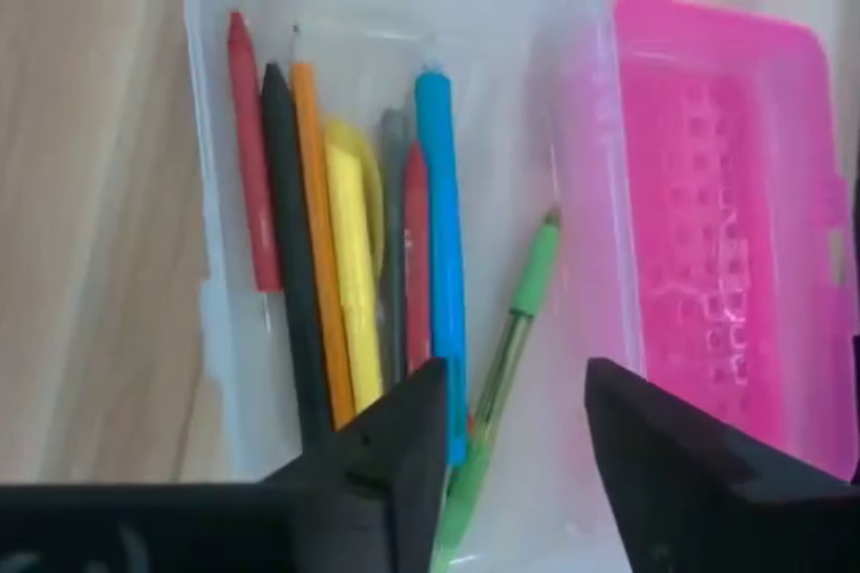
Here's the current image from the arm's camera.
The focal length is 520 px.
The green pen near (x=519, y=325): how far in front of the fingers, along the direction the hand points? Roughly is fine.

8 cm.

Is the closest approach of the TCP's axis to the green pen near (x=519, y=325) within 1 cm?

No.

